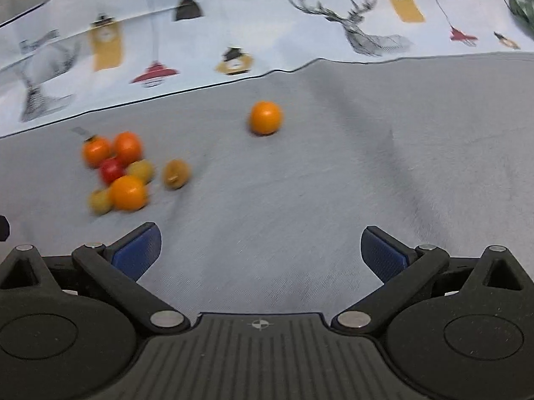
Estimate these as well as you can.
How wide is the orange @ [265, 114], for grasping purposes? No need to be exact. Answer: ~4 cm.
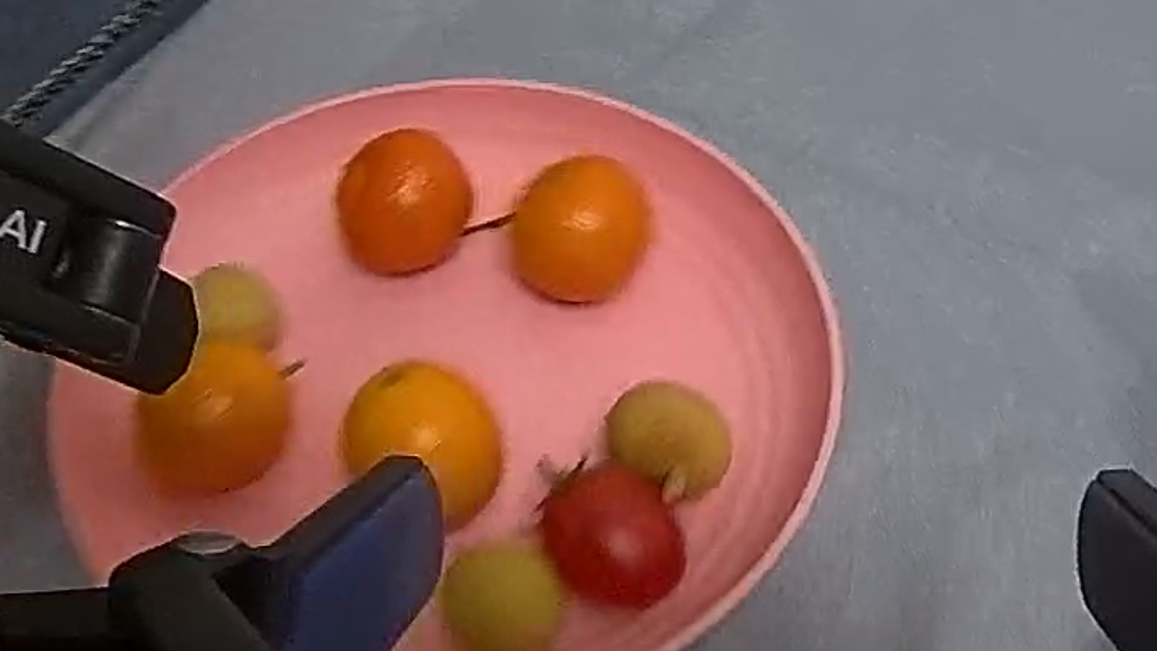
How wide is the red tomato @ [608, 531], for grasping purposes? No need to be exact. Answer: ~3 cm.
